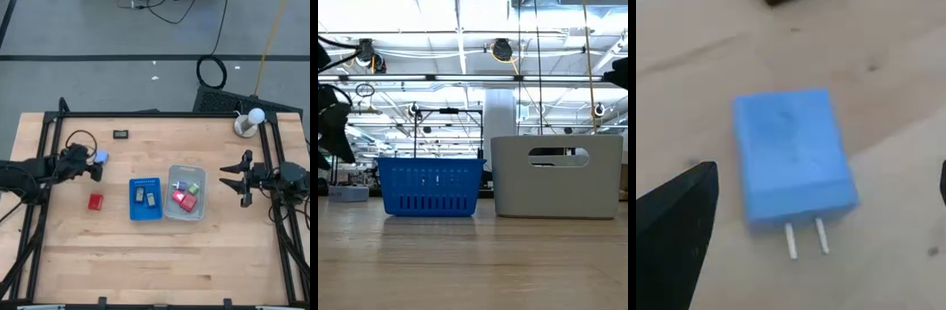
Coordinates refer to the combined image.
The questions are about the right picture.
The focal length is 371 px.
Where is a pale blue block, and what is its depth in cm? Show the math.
Pixel: (793, 156)
Opposite edges: (741, 180), (850, 166)
Size in pixels = √((850 − 741)² + (180 − 166)²) = 110 px
Physical size ≈ 4.6 cm
Distance from the camera = focal length × physical size ÷ size in pixels = 371 × 4.6 ÷ 110 = 15.5 cm
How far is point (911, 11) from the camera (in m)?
0.242
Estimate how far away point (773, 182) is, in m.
0.156
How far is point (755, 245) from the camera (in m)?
0.162
